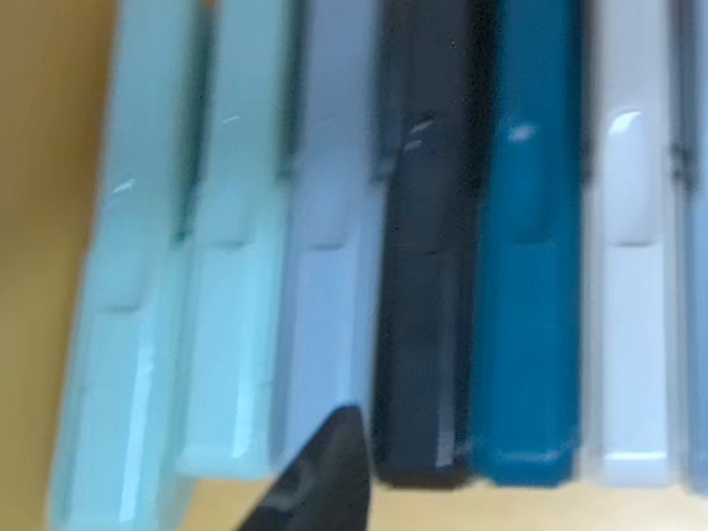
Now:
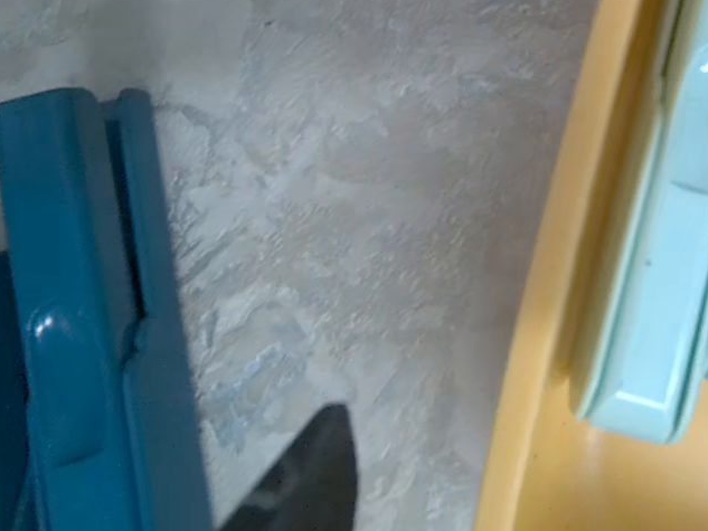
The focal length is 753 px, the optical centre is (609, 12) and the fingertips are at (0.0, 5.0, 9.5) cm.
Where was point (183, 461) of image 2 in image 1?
out of view
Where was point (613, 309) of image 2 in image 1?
[64, 436]
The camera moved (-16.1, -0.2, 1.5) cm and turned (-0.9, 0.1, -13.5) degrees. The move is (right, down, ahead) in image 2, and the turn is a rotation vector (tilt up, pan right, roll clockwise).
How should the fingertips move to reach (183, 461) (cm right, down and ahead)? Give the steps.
Match in image 1: out of view, so can't triangulate
Estimated depth ≈ 19.5 cm
Right of the camera ≈ -11.0 cm
Down from the camera ≈ 10.9 cm
From the fingertips = (right, down, depth) − fingertips = (-11.0, 10.9, 19.5) − (0.0, 5.0, 9.5) = (-11.0, 5.9, 10.0) cm
Between the fingers? no
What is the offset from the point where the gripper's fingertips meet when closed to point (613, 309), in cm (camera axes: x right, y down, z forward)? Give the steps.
Match in image 1: (64, 436)
Lens distortion: small
Without the rotation = (64, 436) rotated by (0.9, -0.1, 13.5) degrees = (-16, 284)
Disparity in x = -16 − 613 = -629 px
Pixels from centre = -16 − 609 = -625 px
Depth = (focal length × move right − pixels from centre × move ahead) ÷ disparity = (753 × (-16.1) − (-625) × 1.5) ÷ (-629) = (-12123.3 − (-937.5)) ÷ (-629) = -11185.8 ÷ (-629) = 17.8 cm
Right of the camera ≈ 0.1 cm
Down from the camera ≈ 6.6 cm
From the fingertips = (right, down, depth) − fingertips = (0.1, 6.6, 17.8) − (0.0, 5.0, 9.5) = (0.1, 1.6, 8.3) cm
Between the fingers? no
